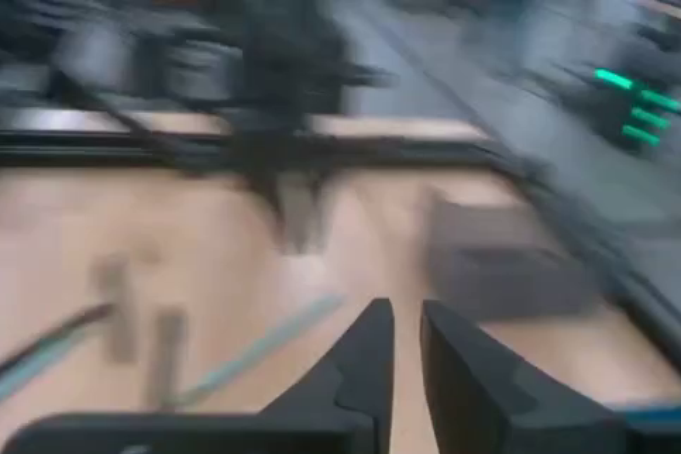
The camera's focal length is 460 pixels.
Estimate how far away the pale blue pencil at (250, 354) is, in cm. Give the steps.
Actual size ≈ 18.4 cm
Edges: (174, 406), (339, 296)
Size in the image = √((339 − 174)² + (406 − 296)²) = 198 px
Depth = focal length × actual size / size in the image = 460 × 18.4 / 198 = 42.7 cm
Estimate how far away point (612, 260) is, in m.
0.477
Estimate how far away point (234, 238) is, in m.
0.525
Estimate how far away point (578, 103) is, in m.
4.002
